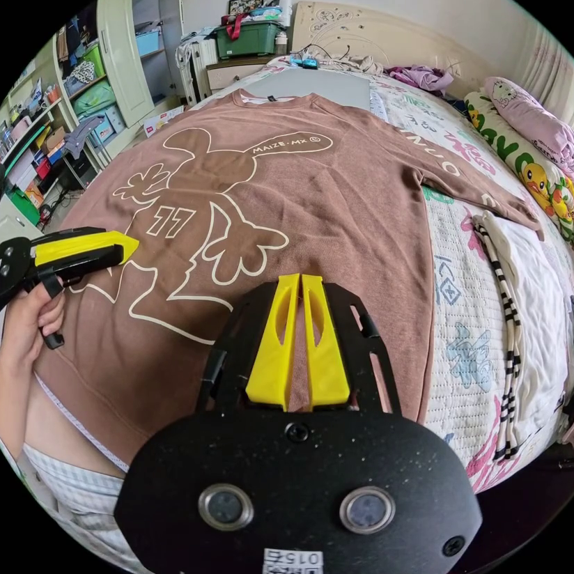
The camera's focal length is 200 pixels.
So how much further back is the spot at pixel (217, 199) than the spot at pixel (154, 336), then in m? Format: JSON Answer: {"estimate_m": 0.081}
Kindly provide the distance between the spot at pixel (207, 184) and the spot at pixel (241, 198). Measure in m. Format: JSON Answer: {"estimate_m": 0.081}
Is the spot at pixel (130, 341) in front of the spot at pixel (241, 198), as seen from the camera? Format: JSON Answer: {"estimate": true}
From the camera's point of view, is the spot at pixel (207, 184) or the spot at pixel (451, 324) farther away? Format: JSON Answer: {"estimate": "spot at pixel (207, 184)"}
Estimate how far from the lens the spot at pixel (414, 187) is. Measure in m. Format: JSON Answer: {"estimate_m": 0.312}
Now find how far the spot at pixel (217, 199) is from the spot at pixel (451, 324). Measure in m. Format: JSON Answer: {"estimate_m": 0.411}
